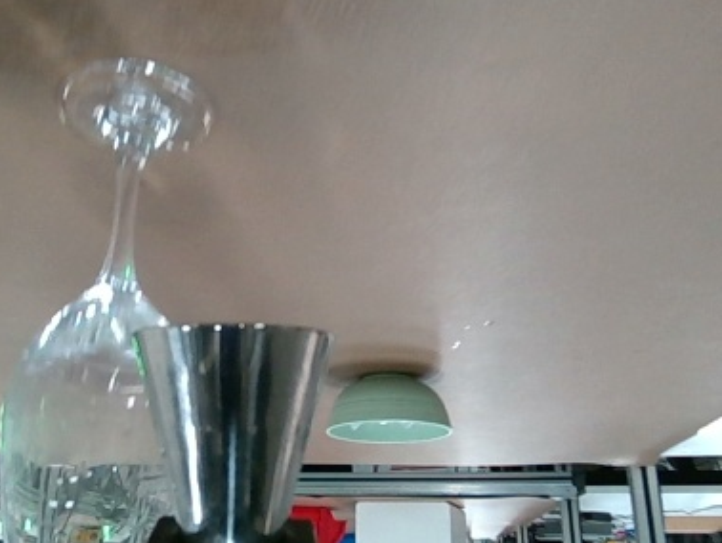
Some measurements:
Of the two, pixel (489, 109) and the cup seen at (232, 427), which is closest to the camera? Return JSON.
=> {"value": "cup seen at (232, 427)"}
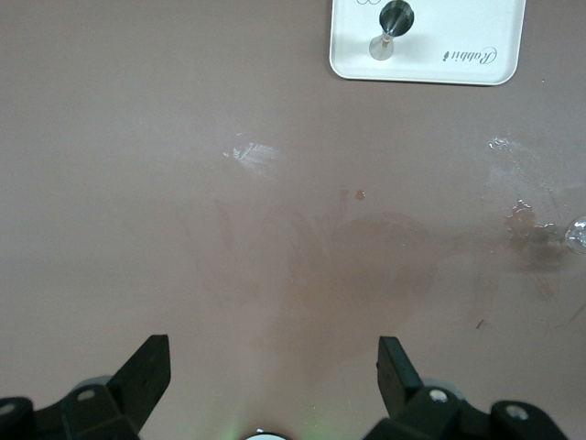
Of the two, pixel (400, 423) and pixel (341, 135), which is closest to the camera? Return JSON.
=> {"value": "pixel (400, 423)"}
